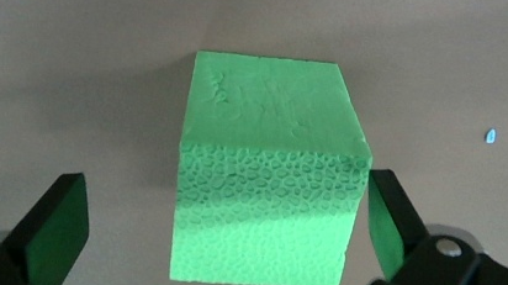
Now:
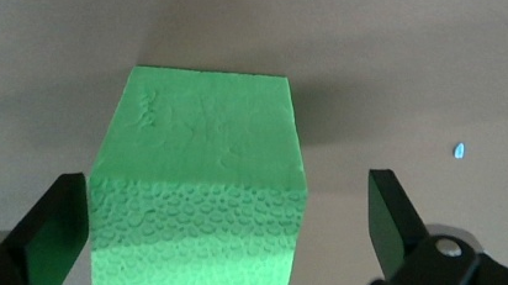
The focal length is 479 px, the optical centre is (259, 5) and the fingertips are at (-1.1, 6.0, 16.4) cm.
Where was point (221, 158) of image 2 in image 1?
[292, 130]
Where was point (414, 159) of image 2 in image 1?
[448, 143]
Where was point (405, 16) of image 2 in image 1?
[447, 9]
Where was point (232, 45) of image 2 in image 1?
[288, 33]
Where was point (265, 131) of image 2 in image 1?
[326, 108]
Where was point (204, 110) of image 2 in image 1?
[268, 90]
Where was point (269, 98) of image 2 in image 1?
[324, 81]
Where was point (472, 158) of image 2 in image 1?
[502, 144]
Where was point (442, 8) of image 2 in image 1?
[481, 2]
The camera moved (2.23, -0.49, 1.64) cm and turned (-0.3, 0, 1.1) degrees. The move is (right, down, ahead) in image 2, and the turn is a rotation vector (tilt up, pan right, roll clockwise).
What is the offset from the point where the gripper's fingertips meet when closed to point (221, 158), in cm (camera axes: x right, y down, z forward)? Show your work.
Match in image 1: (292, 130)
Lens distortion: small
With the camera's turn undone = (292, 130) rotated by (0.3, 0, -1.1) degrees = (294, 127)
Disparity in x = 294 − 221 = 73 px
Pixels from centre = 294 − 259 = 35 px
Depth = (focal length × move right − pixels from centre × move ahead) ÷ disparity = (479 × 2.23 − 35 × 1.64) ÷ 73 = (1068.17 − 57.4) ÷ 73 = 1010.77 ÷ 73 = 13.8 cm
Right of the camera = (x − centre x) × depth ÷ focal length = (221 − 259) × 13.8 ÷ 479 = -1.1 cm
Down from the camera = (y − centre y) × depth ÷ focal length = (158 − 5) × 13.8 ÷ 479 = 4.4 cm
From the fingertips = (right, down, depth) − fingertips = (-1.1, 4.4, 13.8) − (-1.1, 6.0, 16.4) = (0.0, -1.6, -2.6) cm
Between the fingers? no
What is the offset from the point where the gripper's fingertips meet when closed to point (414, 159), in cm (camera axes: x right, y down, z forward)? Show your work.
Match in image 1: (448, 143)
Lens distortion: small
With the camera's turn undone = (448, 143) rotated by (0.3, 0, -1.1) degrees = (450, 137)
Disparity in x = 450 − 414 = 36 px
Pixels from centre = 450 − 259 = 191 px
Depth = (focal length × move right − pixels from centre × move ahead) ÷ disparity = (479 × 2.23 − 191 × 1.64) ÷ 36 = (1068.17 − 313.24) ÷ 36 = 754.93 ÷ 36 = 21.0 cm
Right of the camera = (x − centre x) × depth ÷ focal length = (414 − 259) × 21.0 ÷ 479 = 6.8 cm
Down from the camera = (y − centre y) × depth ÷ focal length = (159 − 5) × 21.0 ÷ 479 = 6.8 cm
From the fingertips = (right, down, depth) − fingertips = (6.8, 6.8, 21.0) − (-1.1, 6.0, 16.4) = (7.9, 0.8, 4.6) cm
Between the fingers? no
